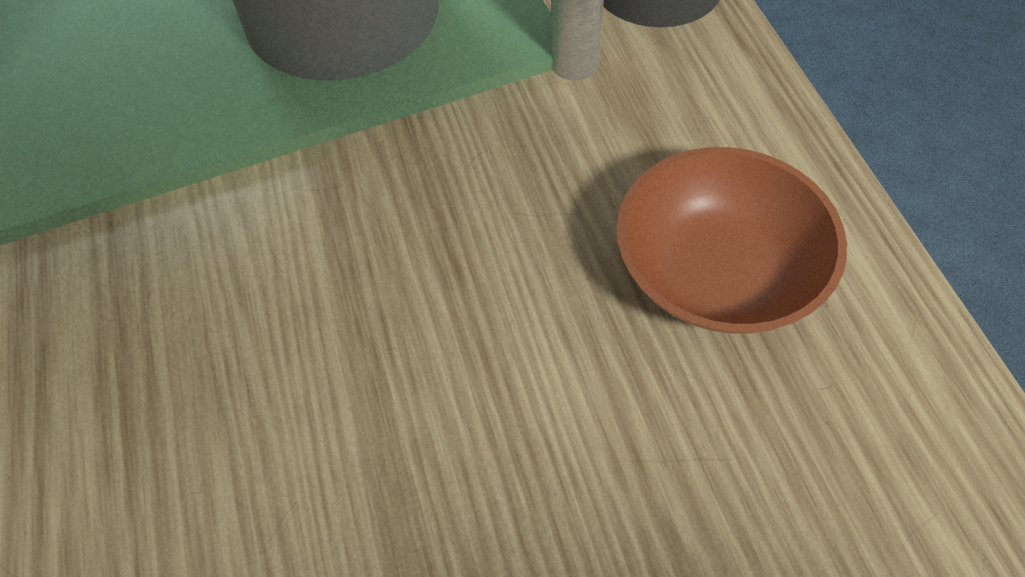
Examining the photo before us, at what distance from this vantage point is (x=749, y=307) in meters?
0.311

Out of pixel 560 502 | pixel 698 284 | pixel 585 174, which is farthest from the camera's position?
pixel 585 174

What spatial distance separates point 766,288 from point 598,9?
0.420 feet

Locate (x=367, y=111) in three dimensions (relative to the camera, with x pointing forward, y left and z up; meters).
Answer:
(0.361, 0.059, 0.072)

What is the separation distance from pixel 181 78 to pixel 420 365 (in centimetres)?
17.1

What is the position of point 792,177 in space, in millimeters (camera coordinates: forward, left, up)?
(318, -100, 40)

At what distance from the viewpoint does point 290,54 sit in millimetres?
362

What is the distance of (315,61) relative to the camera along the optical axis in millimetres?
362

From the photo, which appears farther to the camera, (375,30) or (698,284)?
(375,30)

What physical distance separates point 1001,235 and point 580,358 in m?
1.345

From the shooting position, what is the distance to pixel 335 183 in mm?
351

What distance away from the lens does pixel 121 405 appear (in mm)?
302

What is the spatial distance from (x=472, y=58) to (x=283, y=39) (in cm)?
7.7

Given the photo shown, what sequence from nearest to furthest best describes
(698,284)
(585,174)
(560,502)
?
(560,502) < (698,284) < (585,174)

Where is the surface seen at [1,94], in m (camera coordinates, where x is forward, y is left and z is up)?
(0.372, 0.214, 0.081)

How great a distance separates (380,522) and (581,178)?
0.499 feet

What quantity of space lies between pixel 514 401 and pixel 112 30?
25.0 centimetres

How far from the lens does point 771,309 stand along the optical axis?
0.306m

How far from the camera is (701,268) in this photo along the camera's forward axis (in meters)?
0.320

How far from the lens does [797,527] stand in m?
0.273

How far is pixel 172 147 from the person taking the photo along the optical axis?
0.354 meters

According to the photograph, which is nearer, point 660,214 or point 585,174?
point 660,214
